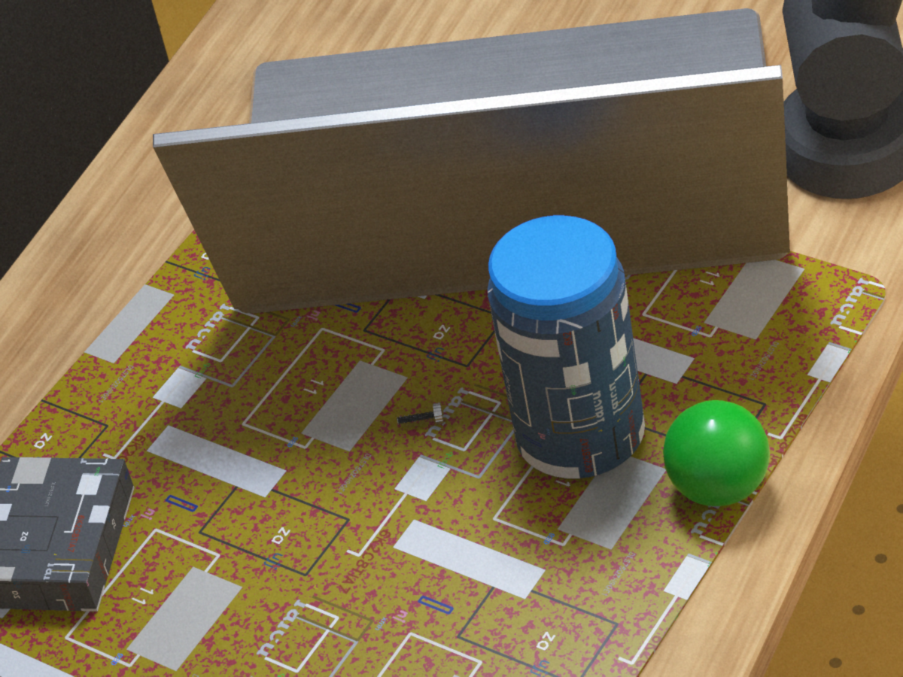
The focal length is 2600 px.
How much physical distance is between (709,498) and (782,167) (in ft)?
0.622

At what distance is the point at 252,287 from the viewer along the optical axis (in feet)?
5.011

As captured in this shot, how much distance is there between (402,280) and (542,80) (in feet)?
0.652

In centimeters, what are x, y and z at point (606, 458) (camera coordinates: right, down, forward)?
(8.4, 6.5, 141.6)

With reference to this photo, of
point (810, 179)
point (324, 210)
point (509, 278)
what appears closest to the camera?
point (509, 278)

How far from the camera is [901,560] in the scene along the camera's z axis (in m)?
2.125

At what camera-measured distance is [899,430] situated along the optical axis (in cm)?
222.2

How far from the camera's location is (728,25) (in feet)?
5.454

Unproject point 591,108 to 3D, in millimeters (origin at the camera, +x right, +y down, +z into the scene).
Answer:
(73, -120, 1354)

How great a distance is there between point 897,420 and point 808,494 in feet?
2.787

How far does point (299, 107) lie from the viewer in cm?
166.8

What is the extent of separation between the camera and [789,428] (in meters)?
1.434

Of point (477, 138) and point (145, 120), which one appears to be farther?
point (145, 120)

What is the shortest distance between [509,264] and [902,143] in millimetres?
309

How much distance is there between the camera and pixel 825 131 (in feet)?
5.060

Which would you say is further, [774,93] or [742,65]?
[742,65]

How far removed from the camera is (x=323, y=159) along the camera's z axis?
1.390 metres
